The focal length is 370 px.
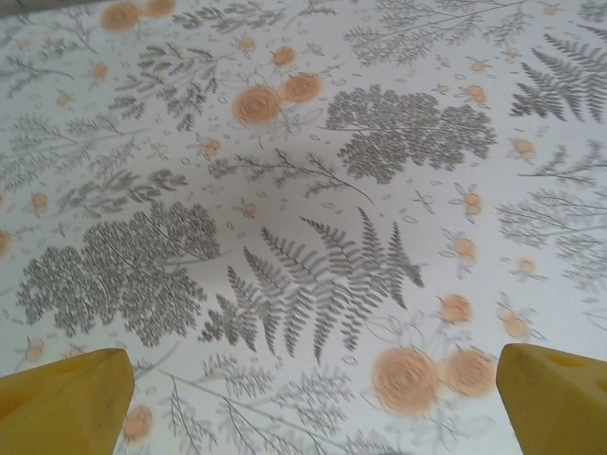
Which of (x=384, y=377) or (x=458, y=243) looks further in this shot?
(x=458, y=243)

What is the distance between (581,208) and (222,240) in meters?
0.26

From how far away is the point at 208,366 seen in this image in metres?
0.25

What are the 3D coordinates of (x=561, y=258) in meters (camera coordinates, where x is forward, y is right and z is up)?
(0.250, 0.173, -0.021)

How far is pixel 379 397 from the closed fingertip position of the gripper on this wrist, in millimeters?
162

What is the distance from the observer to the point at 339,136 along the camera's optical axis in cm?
29.5

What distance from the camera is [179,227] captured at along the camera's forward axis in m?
0.28

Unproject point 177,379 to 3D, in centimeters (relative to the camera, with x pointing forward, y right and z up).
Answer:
(24.5, -8.6, -10.1)

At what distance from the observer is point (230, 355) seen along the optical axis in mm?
247

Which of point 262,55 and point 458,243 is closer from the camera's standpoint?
point 458,243

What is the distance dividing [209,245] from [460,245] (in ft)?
0.59

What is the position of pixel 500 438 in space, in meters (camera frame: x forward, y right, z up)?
(0.218, 0.116, -0.126)

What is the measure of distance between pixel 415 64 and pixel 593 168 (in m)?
0.16

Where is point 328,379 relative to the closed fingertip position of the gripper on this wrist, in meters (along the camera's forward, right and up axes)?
(0.143, 0.012, -0.063)

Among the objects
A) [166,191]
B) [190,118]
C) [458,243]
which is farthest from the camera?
[190,118]

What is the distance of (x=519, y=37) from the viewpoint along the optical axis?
0.31m

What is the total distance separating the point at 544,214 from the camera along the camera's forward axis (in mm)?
260

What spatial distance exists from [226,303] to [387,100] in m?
0.20

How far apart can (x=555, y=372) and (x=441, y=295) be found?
0.18 m

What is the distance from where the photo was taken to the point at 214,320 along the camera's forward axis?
0.838 feet

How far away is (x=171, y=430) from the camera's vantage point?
0.770 feet

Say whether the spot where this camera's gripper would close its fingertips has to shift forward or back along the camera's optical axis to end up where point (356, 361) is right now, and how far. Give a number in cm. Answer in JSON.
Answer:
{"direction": "forward", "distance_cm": 14.6}

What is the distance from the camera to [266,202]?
11.08 inches

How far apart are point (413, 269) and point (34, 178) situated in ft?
1.03

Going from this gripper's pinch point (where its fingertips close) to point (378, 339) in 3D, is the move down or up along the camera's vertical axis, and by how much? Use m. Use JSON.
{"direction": "down", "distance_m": 0.039}

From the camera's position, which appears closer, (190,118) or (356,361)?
(356,361)

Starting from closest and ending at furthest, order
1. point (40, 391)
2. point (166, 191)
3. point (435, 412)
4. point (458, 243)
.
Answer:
point (40, 391) < point (435, 412) < point (458, 243) < point (166, 191)
